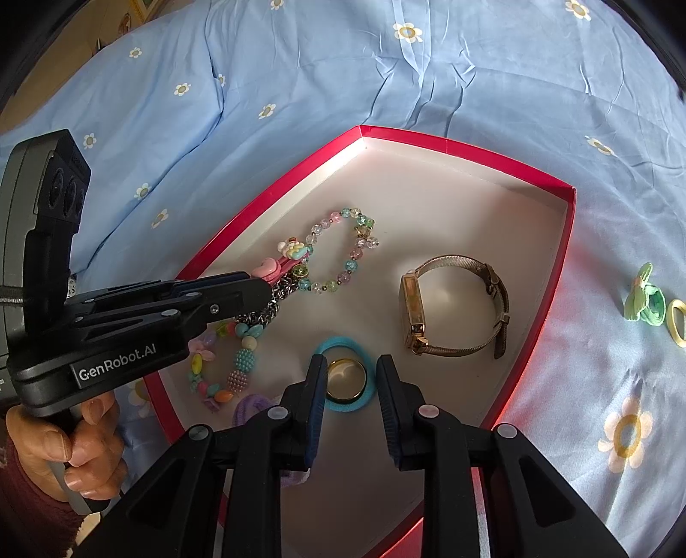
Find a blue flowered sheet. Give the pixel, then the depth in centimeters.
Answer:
[326,86], 36.9 centimeters

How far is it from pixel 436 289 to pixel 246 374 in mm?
122

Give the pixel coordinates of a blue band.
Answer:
[339,344]

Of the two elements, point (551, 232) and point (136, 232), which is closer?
point (551, 232)

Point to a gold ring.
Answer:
[346,380]

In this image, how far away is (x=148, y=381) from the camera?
132mm

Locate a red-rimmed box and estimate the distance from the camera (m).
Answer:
[467, 148], 0.177 m

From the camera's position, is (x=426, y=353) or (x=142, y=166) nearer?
(x=426, y=353)

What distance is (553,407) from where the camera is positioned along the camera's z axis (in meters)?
0.09

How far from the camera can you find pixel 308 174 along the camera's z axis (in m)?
0.22

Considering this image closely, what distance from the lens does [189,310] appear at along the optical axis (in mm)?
100

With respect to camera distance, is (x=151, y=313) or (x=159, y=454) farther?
(x=159, y=454)

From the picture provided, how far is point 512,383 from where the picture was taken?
0.09m

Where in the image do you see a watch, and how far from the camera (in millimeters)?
(455,307), 136 millimeters

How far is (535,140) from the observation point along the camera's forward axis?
0.19m

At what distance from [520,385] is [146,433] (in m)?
0.24

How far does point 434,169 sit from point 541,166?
0.342 feet

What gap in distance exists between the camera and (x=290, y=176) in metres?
0.21

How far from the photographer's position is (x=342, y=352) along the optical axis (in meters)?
0.14

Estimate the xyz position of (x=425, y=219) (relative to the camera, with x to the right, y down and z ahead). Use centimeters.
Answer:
(5.4, -5.3, 17.6)

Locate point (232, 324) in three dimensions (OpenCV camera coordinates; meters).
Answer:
(-0.079, 0.020, 0.167)

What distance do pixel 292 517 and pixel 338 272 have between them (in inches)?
5.79
